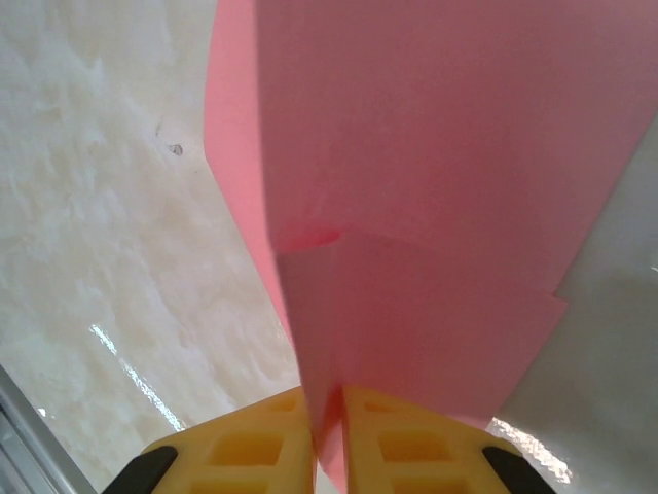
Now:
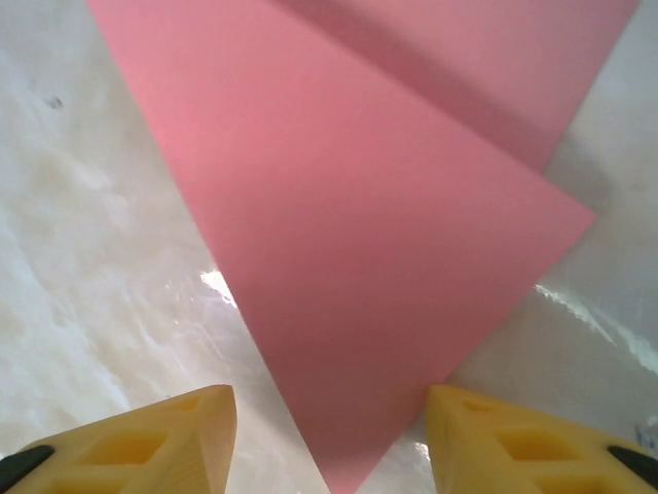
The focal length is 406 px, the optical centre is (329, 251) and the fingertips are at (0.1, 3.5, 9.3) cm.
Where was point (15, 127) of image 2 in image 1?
[144, 168]
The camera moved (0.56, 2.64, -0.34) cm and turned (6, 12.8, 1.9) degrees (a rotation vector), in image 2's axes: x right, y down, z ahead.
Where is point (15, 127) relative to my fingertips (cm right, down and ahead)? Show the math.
In image 1: (144, 168)
Lens distortion: small
Corrected for the turn = (144, 168) rotated by (-6, -12.8, -1.9) degrees = (22, 212)
Disparity in y = 212 - 127 = 85 px
Pixels from centre = 212 - 251 = -39 px
Depth = (focal length * move down - pixels from centre * move ahead) / disparity = (406 * 2.64 - (-39) * (-0.34)) / 85 = (1071.84 - 13.26) / 85 = 1058.58 / 85 = 12.5 cm
Right of the camera ~ -9.8 cm
Down from the camera ~ -3.9 cm
Offset = (right, down, depth) - fingertips = (-9.8, -3.9, 12.5) - (0.1, 3.5, 9.3) = (-9.9, -7.4, 3.2) cm
Would the fingertips close on that exact spot? no
